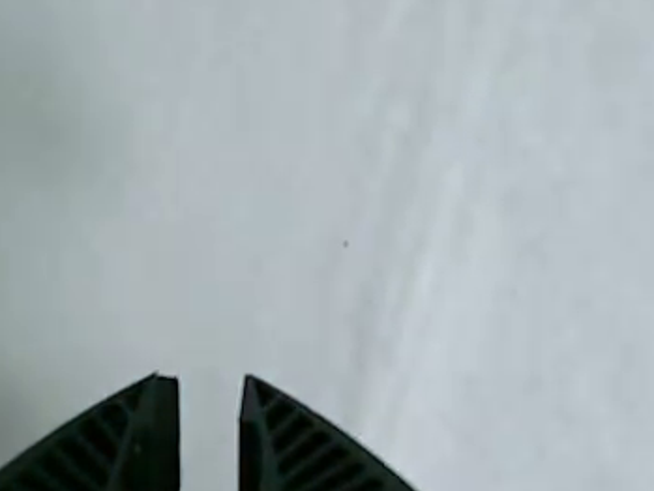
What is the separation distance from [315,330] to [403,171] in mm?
38

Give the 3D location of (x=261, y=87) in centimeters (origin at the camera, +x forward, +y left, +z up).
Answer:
(17.1, 1.3, 3.2)

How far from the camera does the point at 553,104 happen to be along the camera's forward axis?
172 millimetres

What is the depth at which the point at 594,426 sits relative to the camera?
184 mm

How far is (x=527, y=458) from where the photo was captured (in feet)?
0.606

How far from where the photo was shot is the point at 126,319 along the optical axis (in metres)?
0.178

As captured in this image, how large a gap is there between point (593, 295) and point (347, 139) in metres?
0.059

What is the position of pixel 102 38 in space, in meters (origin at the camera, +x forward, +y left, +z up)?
(0.169, 0.045, 0.042)

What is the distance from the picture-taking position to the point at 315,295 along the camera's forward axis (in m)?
0.178

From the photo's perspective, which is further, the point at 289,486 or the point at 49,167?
the point at 49,167

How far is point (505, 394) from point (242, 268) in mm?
61

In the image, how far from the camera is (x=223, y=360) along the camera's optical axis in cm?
18.0

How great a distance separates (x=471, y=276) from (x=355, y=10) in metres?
0.058

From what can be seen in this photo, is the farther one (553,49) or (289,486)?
(553,49)

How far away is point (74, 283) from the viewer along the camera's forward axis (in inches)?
6.97

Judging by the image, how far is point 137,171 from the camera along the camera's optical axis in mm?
173

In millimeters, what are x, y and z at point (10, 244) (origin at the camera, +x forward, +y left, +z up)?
(175, 68, 0)

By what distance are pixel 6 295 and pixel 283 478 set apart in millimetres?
94

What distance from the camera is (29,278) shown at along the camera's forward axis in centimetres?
17.7

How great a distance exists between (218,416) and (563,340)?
74mm

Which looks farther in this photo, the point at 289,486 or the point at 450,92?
the point at 450,92
